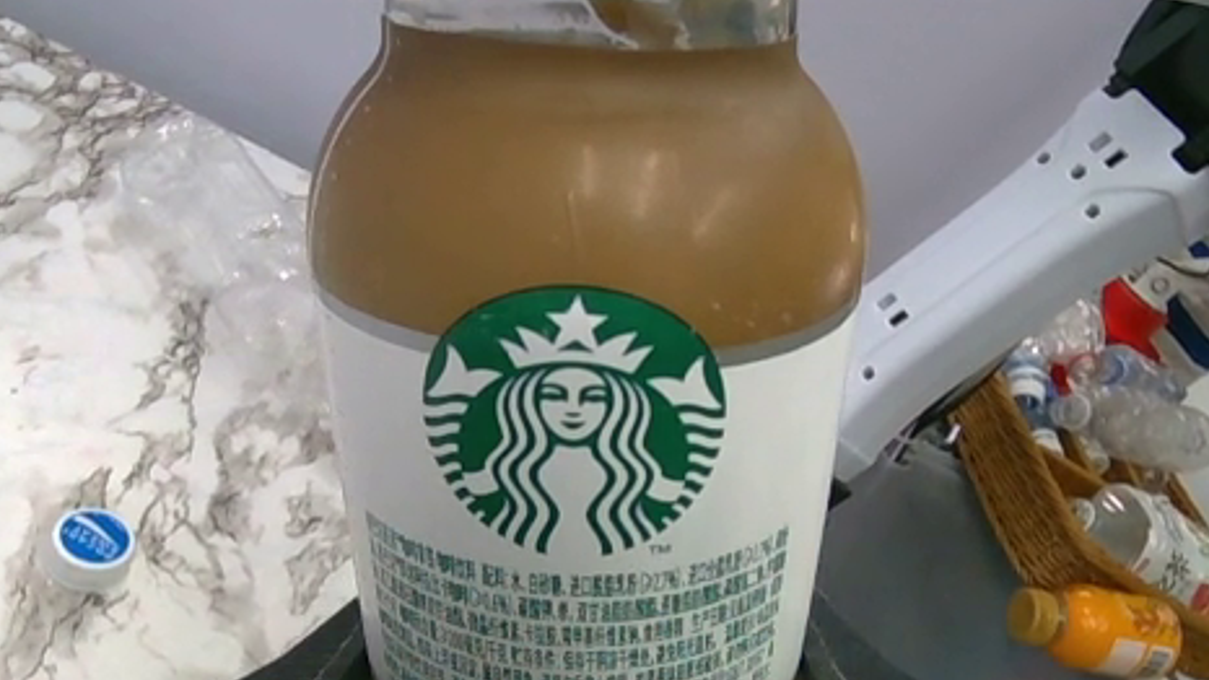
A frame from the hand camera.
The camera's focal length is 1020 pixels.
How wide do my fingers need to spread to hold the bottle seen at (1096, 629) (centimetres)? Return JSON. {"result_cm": 6.0}
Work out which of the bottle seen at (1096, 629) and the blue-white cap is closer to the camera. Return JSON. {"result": "blue-white cap"}
